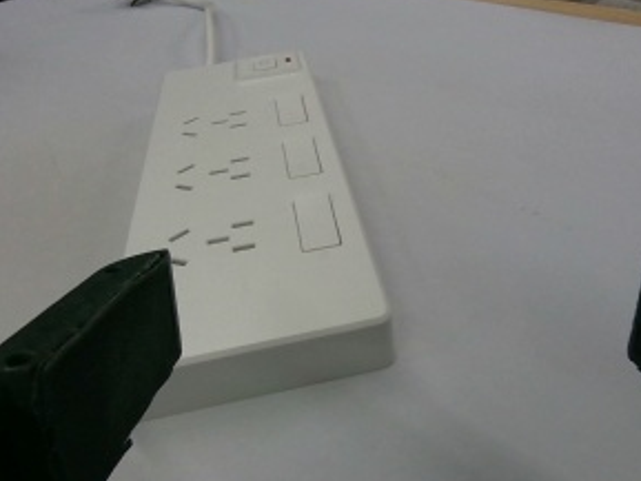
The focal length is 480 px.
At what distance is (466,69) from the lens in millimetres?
303

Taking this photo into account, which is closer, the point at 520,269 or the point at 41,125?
the point at 520,269

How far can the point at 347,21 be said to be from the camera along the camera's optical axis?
0.39 meters

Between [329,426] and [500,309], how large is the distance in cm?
7.1

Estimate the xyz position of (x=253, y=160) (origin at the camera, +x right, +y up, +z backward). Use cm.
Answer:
(-2.8, 3.4, -20.8)

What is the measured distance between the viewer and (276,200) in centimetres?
18.6

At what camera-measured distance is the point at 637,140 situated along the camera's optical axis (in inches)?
8.89

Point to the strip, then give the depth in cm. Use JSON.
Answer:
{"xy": [256, 191], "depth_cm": 19.2}

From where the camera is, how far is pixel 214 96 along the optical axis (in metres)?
0.26

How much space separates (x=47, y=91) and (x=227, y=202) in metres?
0.24

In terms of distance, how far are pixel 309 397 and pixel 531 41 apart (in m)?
0.30

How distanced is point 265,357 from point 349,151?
0.14m

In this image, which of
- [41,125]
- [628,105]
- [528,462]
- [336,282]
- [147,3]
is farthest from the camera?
[147,3]

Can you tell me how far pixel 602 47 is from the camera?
0.31m

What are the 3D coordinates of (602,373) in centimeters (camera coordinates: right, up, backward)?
(8.7, -4.1, -14.1)

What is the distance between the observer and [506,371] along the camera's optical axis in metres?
0.15

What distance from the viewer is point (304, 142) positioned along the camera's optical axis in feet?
0.70

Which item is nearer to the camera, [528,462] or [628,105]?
[528,462]
